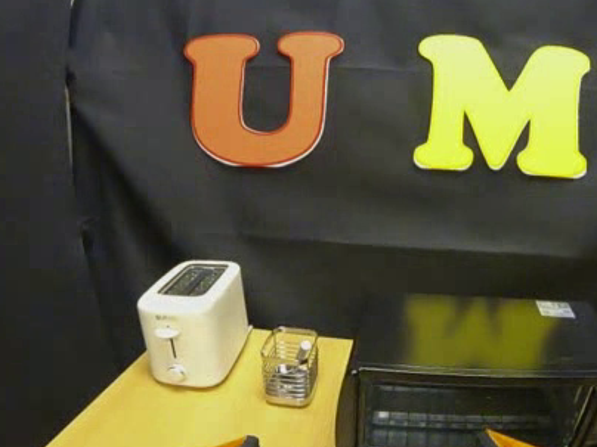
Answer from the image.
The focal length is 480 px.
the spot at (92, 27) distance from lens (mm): 785
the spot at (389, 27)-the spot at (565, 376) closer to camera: spot at (565, 376)
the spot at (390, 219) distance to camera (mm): 825
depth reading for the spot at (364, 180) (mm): 828
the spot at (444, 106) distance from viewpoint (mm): 783
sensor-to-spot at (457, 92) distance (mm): 774
